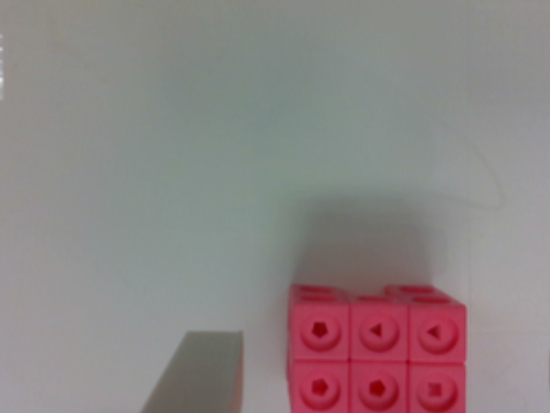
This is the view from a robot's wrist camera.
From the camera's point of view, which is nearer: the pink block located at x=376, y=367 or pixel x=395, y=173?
the pink block located at x=376, y=367
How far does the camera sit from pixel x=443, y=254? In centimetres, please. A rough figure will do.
23 cm
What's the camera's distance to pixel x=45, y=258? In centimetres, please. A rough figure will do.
23 cm
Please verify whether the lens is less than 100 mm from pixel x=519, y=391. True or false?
false
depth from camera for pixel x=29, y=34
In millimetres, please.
229 mm
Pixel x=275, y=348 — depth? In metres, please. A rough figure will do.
0.23 m
